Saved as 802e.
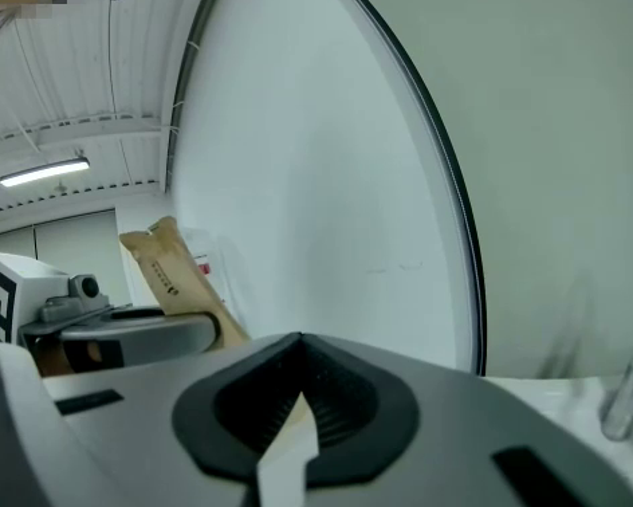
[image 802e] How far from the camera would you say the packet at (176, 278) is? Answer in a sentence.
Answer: The packet at (176, 278) sits 12.7 cm from the camera.
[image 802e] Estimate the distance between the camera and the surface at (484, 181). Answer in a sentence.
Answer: The surface at (484, 181) lies at roughly 27.2 cm from the camera.
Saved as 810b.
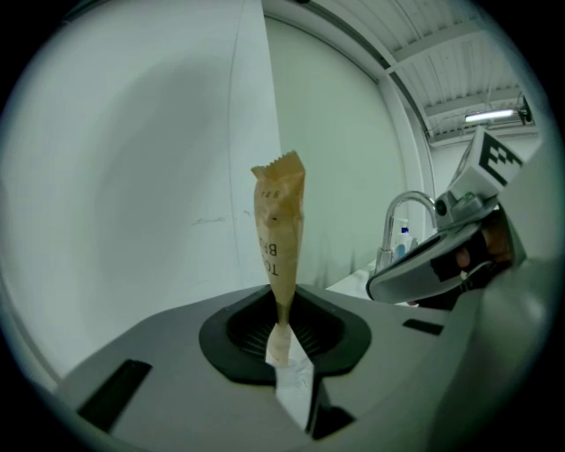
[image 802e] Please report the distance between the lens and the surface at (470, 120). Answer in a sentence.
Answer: In camera coordinates, the surface at (470, 120) has a depth of 25.5 cm.
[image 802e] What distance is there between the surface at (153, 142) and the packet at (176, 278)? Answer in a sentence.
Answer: Measured in 3D, the distance from the surface at (153, 142) to the packet at (176, 278) is 305.7 cm.
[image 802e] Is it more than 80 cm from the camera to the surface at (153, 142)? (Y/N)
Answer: Y.
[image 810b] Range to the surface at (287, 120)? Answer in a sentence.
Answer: The depth at the surface at (287, 120) is 38.4 cm.
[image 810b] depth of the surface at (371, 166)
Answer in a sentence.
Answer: Measured from the camera, the surface at (371, 166) is 62.6 cm away.
